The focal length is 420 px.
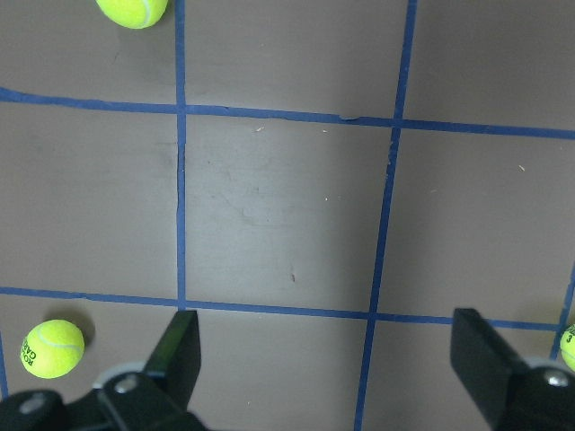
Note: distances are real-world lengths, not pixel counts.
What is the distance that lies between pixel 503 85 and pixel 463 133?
0.064 meters

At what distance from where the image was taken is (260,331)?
1.757ft

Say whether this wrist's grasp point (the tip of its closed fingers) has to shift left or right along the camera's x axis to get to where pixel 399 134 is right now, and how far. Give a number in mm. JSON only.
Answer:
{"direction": "right", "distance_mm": 105}

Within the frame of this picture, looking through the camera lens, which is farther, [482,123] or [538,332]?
[538,332]

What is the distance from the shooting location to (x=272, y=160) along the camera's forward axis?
0.477m

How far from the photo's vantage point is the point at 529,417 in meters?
0.080

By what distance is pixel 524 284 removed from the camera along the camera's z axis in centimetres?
51.4

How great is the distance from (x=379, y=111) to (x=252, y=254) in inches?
8.71

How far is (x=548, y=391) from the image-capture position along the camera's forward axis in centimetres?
9.4

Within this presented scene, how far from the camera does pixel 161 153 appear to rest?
47.6cm

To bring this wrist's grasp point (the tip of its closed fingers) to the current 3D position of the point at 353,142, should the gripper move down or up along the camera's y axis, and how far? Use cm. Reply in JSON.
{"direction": "up", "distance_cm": 11.9}

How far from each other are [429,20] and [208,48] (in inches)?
9.17

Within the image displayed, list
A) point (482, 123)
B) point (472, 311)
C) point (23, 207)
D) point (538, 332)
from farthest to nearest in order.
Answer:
point (538, 332) → point (23, 207) → point (482, 123) → point (472, 311)

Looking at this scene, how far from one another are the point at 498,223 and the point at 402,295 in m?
0.142

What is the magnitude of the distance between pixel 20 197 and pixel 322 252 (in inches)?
14.27

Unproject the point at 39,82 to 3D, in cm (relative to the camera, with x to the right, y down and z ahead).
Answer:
(-27.9, -14.5, 45.8)

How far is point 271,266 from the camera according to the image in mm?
512

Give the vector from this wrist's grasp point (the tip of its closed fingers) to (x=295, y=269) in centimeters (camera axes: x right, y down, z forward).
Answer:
(-1.1, 2.9, 35.3)

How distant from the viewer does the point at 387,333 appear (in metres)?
0.534

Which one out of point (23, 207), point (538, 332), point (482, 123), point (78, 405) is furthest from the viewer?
point (538, 332)

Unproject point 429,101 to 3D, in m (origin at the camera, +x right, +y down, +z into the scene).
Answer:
(0.147, -0.124, 0.458)

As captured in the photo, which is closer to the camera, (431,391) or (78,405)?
(78,405)

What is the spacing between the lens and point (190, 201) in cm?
49.1

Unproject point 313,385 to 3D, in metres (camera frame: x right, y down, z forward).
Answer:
(0.024, 0.227, 0.556)

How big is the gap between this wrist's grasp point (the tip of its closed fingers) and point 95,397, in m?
0.084

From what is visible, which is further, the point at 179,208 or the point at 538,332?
the point at 538,332

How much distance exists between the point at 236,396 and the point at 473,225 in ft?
1.229
